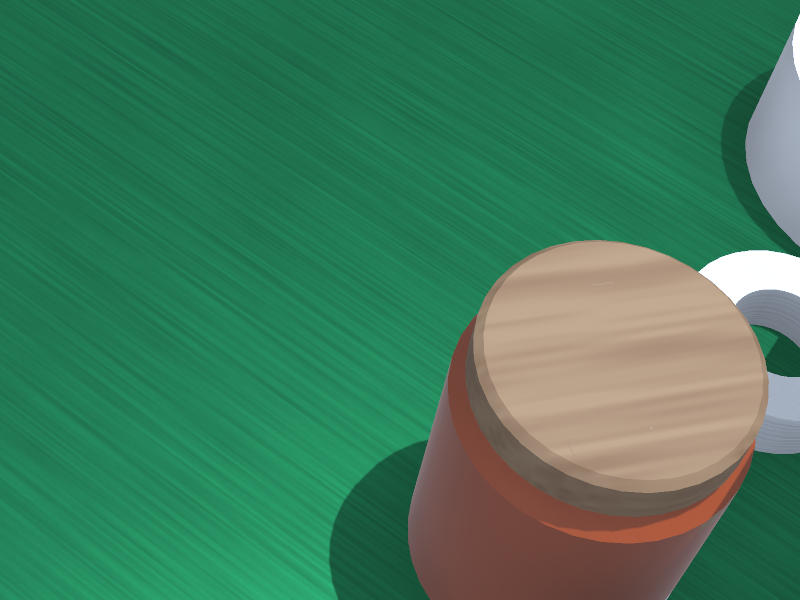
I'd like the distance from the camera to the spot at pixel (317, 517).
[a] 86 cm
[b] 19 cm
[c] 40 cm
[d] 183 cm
c
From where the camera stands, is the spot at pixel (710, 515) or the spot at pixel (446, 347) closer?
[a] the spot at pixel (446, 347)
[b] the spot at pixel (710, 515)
b
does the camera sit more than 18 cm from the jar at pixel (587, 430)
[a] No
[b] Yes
b
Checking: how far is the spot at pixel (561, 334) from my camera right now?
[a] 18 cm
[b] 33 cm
b
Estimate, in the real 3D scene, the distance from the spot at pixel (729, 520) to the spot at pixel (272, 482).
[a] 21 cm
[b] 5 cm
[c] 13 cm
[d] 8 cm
c
